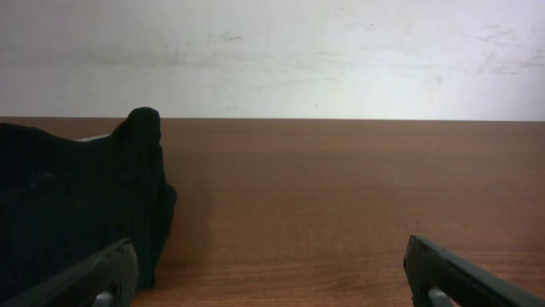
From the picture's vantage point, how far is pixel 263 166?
0.46 metres

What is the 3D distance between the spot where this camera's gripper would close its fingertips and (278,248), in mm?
229

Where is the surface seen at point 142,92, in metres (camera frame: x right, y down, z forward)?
(-0.279, -0.130, 0.585)

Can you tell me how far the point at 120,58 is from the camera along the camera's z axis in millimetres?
549

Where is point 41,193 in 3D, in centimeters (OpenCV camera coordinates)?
(-23.9, 4.0, 28.1)

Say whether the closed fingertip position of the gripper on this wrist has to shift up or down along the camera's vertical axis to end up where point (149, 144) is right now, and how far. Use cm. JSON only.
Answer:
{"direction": "up", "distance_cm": 4.6}

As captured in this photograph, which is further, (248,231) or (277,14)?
(277,14)

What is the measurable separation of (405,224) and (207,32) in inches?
18.83

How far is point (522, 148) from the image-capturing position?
545 millimetres

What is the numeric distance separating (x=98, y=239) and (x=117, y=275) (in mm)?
185

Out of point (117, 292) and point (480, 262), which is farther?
point (480, 262)

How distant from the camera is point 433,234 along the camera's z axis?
0.34m

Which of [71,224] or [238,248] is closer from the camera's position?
[71,224]

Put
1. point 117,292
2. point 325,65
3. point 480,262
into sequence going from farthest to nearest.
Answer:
point 325,65 → point 480,262 → point 117,292

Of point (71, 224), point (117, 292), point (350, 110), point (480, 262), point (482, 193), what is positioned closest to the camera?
point (117, 292)

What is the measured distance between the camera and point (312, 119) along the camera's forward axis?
0.63 m

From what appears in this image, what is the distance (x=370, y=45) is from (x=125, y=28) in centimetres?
48.2

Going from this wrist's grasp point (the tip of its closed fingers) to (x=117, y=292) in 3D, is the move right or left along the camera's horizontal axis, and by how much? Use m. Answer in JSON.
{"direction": "left", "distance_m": 0.047}

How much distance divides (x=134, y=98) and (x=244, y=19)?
0.29 m

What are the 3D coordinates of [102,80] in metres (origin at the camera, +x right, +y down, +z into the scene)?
(-0.355, -0.152, 0.568)

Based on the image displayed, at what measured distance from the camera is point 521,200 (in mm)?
403

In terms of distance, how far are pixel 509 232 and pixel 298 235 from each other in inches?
10.57

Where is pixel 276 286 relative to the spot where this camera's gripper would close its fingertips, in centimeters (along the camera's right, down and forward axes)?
(0.3, 9.6, 17.6)

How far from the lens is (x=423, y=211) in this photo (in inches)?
14.76

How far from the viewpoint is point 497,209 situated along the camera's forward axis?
38.4 centimetres

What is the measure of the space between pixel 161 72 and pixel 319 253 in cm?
47.4

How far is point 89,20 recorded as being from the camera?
51.3 centimetres
